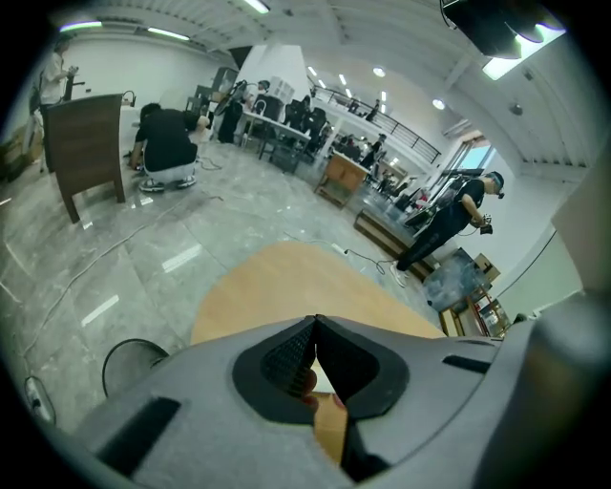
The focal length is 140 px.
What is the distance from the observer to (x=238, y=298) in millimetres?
244

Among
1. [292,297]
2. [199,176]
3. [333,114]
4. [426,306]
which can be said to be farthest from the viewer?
[333,114]

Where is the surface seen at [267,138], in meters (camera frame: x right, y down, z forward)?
(-0.827, -2.042, 2.345)

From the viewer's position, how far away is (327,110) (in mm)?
3968

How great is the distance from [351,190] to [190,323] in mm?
2326

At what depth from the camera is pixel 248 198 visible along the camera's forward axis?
1.32m

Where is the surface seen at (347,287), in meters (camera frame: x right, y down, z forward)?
(0.103, 0.122, 0.397)

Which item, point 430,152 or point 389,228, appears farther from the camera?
point 430,152

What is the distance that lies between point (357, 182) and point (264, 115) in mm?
2524

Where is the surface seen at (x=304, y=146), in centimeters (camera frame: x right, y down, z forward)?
(-12.7, -181.6, 238.2)

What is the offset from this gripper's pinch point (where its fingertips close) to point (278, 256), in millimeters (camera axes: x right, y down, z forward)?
(-92, -22, 255)

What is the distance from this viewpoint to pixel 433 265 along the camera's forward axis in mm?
2126

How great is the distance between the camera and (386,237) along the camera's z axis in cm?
216.6

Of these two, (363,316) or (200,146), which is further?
(200,146)

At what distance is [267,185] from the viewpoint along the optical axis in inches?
68.02

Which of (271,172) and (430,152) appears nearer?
(271,172)

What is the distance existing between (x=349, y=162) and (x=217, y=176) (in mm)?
1769

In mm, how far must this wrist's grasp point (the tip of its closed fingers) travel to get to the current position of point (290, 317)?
185

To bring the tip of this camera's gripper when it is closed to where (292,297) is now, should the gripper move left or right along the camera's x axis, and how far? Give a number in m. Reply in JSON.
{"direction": "left", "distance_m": 0.047}

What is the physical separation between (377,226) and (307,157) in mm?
2257

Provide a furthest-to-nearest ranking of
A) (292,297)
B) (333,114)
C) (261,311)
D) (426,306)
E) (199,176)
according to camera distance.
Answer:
(333,114) > (426,306) > (199,176) > (292,297) > (261,311)

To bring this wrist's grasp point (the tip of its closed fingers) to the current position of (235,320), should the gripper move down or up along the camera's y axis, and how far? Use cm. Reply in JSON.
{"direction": "down", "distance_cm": 7.7}

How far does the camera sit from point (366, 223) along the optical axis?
2.15 m

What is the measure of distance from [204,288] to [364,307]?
0.69 meters

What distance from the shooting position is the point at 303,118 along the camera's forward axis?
252.1cm

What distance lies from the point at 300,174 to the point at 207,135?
2308 millimetres

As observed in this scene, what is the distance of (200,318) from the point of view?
18.7cm
